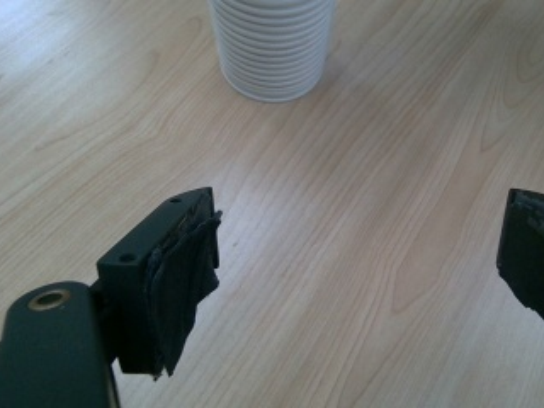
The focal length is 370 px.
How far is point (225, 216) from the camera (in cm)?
21.4
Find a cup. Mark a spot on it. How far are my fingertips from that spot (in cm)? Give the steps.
Where the fingertips would meet: pixel (352, 228), depth ~ 11.4 cm
Cup: pixel (272, 33), depth ~ 19.5 cm
Forward = object depth - fingertip depth = 19.5 - 11.4 = 8.1 cm
Right of the fingertips ~ -3.5 cm
Down from the fingertips ~ -9.8 cm
Straight-line distance = sqrt(forward**2 + right**2 + down**2) = sqrt(8.1**2 + (-3.5)**2 + (-9.8)**2) = 13.2 cm
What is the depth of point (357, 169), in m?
0.236
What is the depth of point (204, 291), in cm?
8.6
